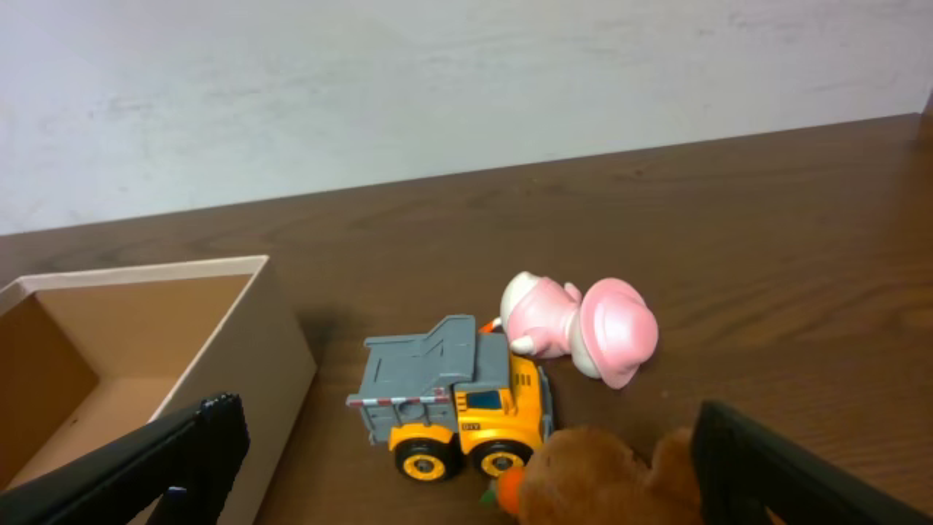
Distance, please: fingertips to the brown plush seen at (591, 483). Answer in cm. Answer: Around 10.8 centimeters, I'd say.
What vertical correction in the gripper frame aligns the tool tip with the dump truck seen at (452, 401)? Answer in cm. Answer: Move the gripper 8.9 centimeters down.
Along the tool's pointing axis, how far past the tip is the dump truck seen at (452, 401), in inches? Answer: 4.4 inches from the fingertips.
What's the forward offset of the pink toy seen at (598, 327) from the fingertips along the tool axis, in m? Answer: 0.162 meters or so.
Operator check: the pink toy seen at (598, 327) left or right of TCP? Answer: Right for the pink toy seen at (598, 327).
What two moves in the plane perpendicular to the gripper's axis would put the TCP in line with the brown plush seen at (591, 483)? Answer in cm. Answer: You'd move 4.8 centimeters right and 7.9 centimeters down.
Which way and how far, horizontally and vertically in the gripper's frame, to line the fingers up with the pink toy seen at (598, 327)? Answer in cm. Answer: Shift 7.8 centimeters right and 7.8 centimeters down.
